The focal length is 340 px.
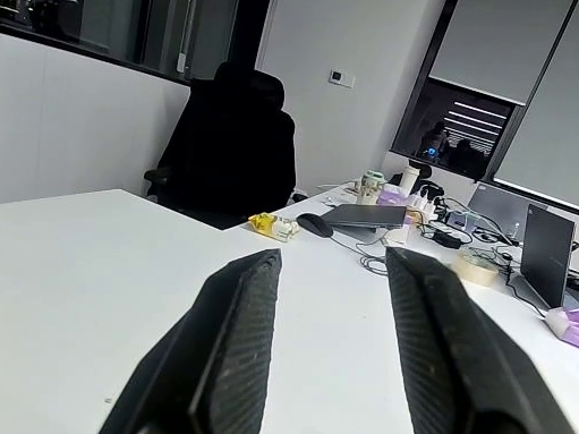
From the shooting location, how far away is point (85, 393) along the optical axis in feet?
0.92

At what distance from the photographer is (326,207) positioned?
3.633 ft

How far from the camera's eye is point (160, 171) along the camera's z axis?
134.2 centimetres

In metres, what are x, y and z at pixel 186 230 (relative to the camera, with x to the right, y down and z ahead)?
(-0.183, 0.026, 0.638)

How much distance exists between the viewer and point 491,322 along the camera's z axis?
0.192ft

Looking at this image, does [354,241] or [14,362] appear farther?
[354,241]

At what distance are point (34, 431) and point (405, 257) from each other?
0.29 m

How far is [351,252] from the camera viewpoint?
30.90 inches

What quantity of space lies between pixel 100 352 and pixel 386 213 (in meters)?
0.82

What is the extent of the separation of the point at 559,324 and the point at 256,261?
833mm

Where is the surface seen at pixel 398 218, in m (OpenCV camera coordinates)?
(0.303, 0.003, 0.931)

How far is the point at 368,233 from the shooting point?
3.205ft

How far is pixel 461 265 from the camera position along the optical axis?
846mm

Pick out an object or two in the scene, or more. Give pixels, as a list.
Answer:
- black office chair [228, 138]

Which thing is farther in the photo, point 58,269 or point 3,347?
point 58,269

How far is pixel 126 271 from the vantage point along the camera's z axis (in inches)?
18.13

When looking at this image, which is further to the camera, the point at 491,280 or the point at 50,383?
the point at 491,280

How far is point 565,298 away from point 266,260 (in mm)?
1146
